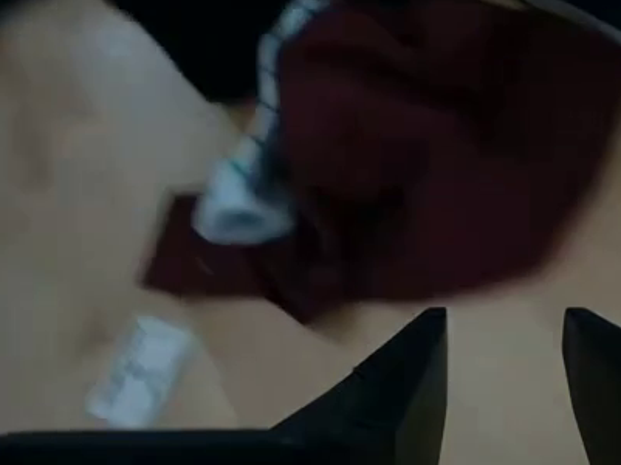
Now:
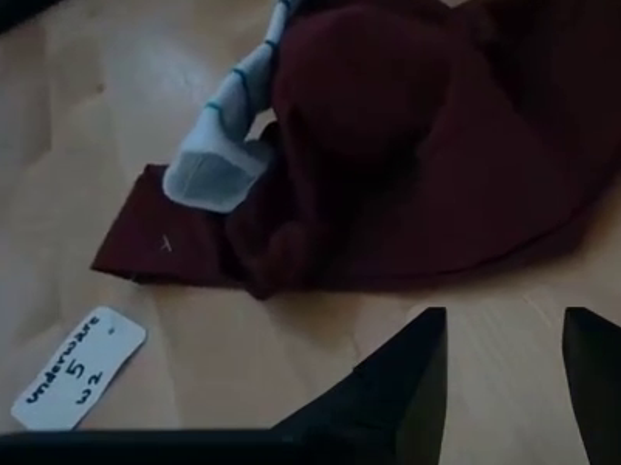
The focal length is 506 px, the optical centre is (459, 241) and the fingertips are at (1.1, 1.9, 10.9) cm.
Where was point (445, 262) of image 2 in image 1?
[441, 279]
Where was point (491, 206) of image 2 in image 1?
[478, 236]
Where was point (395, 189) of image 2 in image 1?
[397, 221]
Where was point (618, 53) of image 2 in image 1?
[570, 99]
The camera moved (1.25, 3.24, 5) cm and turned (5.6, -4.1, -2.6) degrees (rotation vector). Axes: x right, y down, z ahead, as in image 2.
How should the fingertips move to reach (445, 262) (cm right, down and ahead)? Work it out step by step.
Match in image 1: (441, 279)
Lens distortion: small
Corrected for the turn = (441, 279) rotated by (-5.6, 4.1, 2.6) degrees = (474, 329)
Shift in y = 329 − 262 = 67 px
Pixels from centre = 329 − 241 = 88 px
Depth = (focal length × move down − pixels from centre × move ahead) / shift = (506 × 3.24 − 88 × 5) / 67 = (1639.44 − 440) / 67 = 1199.44 / 67 = 17.9 cm
Right of the camera = (x − centre x) × depth / focal length = (445 − 459) × 17.9 / 506 = -0.5 cm
Down from the camera = (y − centre y) × depth / focal length = (262 − 241) × 17.9 / 506 = 0.7 cm
Offset = (right, down, depth) − fingertips = (-0.5, 0.7, 17.9) − (1.1, 1.9, 10.9) = (-1.6, -1.2, 7.0) cm
Between the fingers? no
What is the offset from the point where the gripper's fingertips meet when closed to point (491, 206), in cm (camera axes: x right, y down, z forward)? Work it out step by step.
Match in image 1: (478, 236)
Lens distortion: small
Corrected for the turn = (478, 236) rotated by (-5.6, 4.1, 2.6) degrees = (514, 287)
Shift in y = 287 − 206 = 81 px
Pixels from centre = 287 − 241 = 46 px
Depth = (focal length × move down − pixels from centre × move ahead) / shift = (506 × 3.24 − 46 × 5) / 81 = (1639.44 − 230) / 81 = 1409.44 / 81 = 17.4 cm
Right of the camera = (x − centre x) × depth / focal length = (491 − 459) × 17.4 / 506 = 1.1 cm
Down from the camera = (y − centre y) × depth / focal length = (206 − 241) × 17.4 / 506 = -1.2 cm
Offset = (right, down, depth) − fingertips = (1.1, -1.2, 17.4) − (1.1, 1.9, 10.9) = (0.0, -3.1, 6.5) cm
Between the fingers? no
